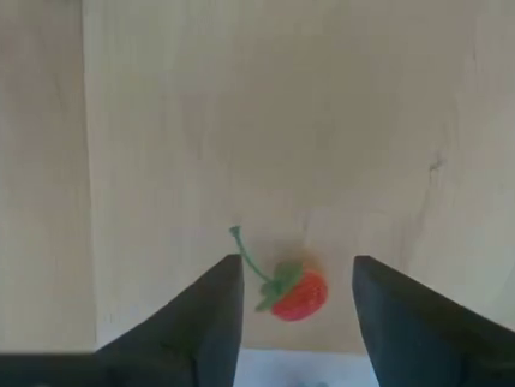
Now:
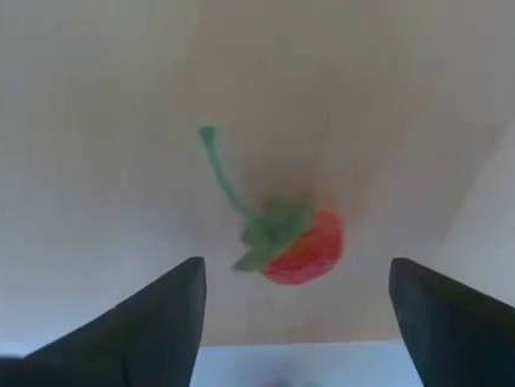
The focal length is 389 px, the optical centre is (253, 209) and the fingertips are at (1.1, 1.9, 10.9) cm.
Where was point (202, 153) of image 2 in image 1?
[232, 241]
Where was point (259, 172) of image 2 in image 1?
[268, 249]
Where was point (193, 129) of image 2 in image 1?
[226, 228]
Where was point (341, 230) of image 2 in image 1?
[322, 284]
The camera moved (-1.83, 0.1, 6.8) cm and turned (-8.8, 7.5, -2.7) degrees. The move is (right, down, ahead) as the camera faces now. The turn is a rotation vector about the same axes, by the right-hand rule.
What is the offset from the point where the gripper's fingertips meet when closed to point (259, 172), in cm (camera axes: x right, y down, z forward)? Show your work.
Match in image 1: (268, 249)
Lens distortion: small
Corrected for the turn = (268, 249) rotated by (8.8, -7.5, 2.7) degrees = (216, 189)
Disparity in x = 216 - 259 = -43 px
Pixels from centre = 216 - 253 = -37 px
Depth = (focal length × move right - pixels from centre × move ahead) / disparity = (389 × (-1.83) - (-37) × 6.8) / (-43) = (-711.87 - (-251.6)) / (-43) = -460.27 / (-43) = 10.7 cm
Right of the camera = (x - centre x) × depth / focal length = (259 - 253) × 10.7 / 389 = 0.2 cm
Down from the camera = (y - centre y) × depth / focal length = (172 - 209) × 10.7 / 389 = -1.0 cm
From the fingertips = (right, down, depth) - fingertips = (0.2, -1.0, 10.7) - (1.1, 1.9, 10.9) = (-0.9, -2.9, -0.2) cm
Between the fingers? no
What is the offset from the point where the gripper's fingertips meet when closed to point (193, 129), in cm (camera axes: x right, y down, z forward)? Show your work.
Match in image 1: (226, 228)
Lens distortion: small
Corrected for the turn = (226, 228) rotated by (8.8, -7.5, 2.7) degrees = (174, 165)
Disparity in y = 165 - 129 = 36 px
Pixels from centre = 165 - 209 = -44 px
Depth = (focal length × move down - pixels from centre × move ahead) / disparity = (389 × 0.1 - (-44) × 6.8) / 36 = (38.9 - (-299.2)) / 36 = 338.1 / 36 = 9.4 cm
Right of the camera = (x - centre x) × depth / focal length = (193 - 253) × 9.4 / 389 = -1.4 cm
Down from the camera = (y - centre y) × depth / focal length = (129 - 209) × 9.4 / 389 = -1.9 cm
From the fingertips = (right, down, depth) - fingertips = (-1.4, -1.9, 9.4) - (1.1, 1.9, 10.9) = (-2.5, -3.8, -1.5) cm
Between the fingers? no
